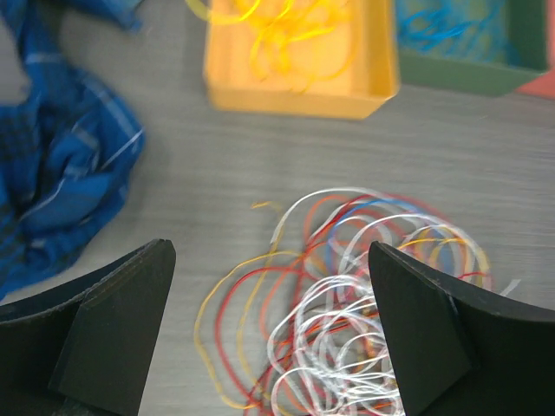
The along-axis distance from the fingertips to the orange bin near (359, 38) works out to 32 centimeters.
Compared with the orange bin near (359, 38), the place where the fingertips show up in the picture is lower.
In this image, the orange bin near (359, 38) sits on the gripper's right.
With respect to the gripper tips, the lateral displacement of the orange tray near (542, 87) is 32 centimeters to the right.
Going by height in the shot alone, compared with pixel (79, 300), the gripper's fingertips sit higher.
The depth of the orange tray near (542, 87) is 40 centimeters.
